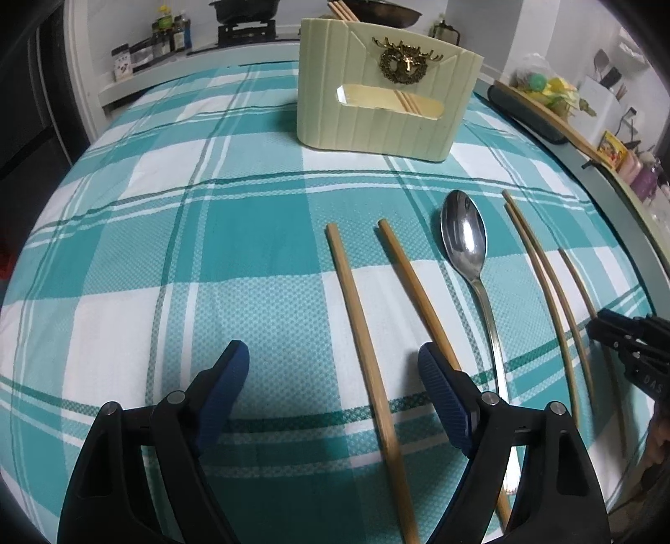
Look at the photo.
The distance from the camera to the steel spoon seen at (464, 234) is 153 mm.
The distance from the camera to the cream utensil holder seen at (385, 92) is 170 mm.
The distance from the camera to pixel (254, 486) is 82 mm.
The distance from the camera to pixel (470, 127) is 316 mm.
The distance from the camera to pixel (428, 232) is 172 mm.
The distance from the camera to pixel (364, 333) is 125 mm.
